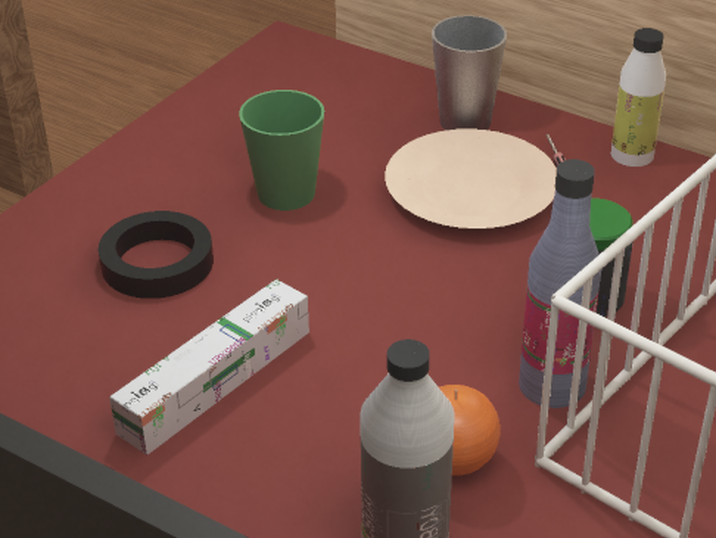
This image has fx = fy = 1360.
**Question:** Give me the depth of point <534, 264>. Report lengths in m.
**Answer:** I'd estimate 1.11 meters.

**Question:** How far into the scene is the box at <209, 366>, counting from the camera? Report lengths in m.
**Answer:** Looks like 1.17 meters.

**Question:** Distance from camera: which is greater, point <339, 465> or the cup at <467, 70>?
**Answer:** The cup at <467, 70> is more distant.

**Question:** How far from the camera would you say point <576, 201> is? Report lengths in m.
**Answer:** Close to 1.07 meters.

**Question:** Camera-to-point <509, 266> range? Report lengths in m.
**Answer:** Roughly 1.34 meters.

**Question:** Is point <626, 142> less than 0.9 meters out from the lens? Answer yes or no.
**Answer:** no

